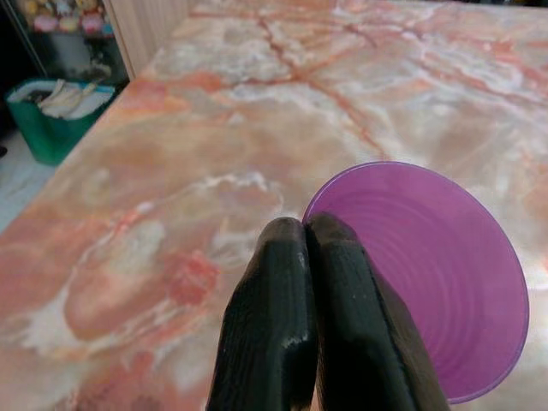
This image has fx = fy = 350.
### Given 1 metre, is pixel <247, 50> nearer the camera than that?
Yes

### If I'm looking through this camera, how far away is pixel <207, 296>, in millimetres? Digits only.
230

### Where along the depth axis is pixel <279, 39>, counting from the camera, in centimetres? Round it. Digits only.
51

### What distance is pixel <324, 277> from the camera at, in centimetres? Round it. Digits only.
7

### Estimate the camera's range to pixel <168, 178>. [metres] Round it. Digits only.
0.31

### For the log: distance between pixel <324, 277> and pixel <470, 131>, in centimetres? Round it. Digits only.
36

